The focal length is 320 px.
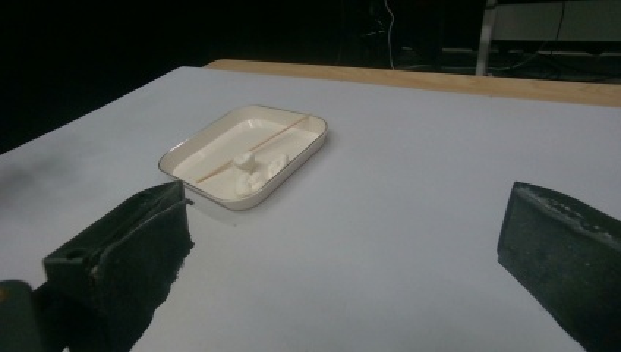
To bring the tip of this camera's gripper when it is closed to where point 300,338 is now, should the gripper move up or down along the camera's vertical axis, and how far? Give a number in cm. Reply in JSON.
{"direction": "down", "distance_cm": 9.1}

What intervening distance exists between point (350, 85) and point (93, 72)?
2.703ft

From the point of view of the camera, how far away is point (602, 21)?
1255mm

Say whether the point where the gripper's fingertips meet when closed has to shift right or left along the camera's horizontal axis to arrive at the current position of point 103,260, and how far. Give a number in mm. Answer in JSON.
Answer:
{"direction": "left", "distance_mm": 46}

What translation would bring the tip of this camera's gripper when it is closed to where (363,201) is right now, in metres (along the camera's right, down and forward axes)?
(0.037, 0.015, 0.157)

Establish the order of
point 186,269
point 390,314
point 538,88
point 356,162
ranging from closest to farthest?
point 390,314, point 186,269, point 356,162, point 538,88

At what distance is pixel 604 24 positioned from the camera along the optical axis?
125.7cm

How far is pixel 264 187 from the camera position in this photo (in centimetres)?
28.2

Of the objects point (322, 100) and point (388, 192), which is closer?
point (388, 192)

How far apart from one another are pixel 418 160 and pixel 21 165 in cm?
53.2

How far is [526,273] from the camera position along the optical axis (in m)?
0.077

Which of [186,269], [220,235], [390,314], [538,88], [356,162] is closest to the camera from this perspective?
[390,314]

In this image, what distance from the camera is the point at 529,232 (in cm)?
7.5

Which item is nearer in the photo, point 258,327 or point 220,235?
point 258,327

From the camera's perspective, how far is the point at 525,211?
7.6 centimetres

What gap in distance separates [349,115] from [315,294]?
23.9cm

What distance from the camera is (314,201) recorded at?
0.921ft

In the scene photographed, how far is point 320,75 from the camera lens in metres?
0.555

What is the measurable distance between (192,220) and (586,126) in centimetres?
37.2

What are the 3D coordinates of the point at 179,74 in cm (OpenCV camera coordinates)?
(-26.6, -20.7, 64.7)

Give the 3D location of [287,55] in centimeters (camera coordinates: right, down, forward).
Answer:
(-10.8, -59.1, 155.8)

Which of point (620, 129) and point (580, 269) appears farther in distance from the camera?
point (620, 129)

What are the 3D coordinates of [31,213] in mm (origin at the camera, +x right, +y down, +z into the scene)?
(-305, 41, 347)

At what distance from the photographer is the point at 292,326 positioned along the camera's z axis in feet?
0.646

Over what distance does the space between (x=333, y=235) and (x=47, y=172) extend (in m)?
0.406

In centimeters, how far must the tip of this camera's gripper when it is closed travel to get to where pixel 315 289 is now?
12.3

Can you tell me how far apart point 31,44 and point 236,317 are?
0.949 meters
